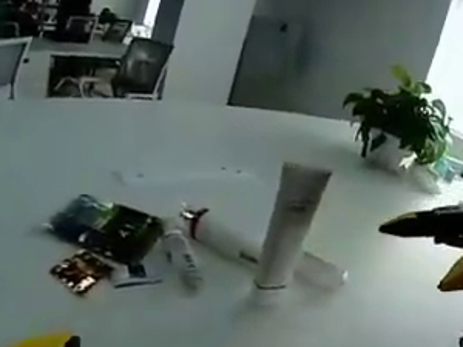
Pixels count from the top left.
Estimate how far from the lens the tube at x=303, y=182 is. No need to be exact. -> 32 centimetres.
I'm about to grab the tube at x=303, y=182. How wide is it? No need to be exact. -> 4 centimetres.
